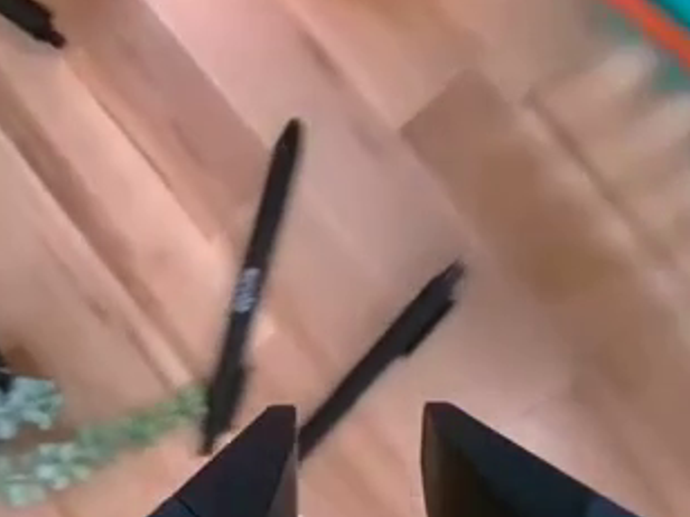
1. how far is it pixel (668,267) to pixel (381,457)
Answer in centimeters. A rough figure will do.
~13 cm
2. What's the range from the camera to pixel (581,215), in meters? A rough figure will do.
~0.28 m
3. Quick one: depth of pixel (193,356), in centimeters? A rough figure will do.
~31 cm
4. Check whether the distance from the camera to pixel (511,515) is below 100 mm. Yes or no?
yes
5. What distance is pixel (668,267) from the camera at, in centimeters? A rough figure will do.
~28 cm
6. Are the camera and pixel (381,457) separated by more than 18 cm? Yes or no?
yes
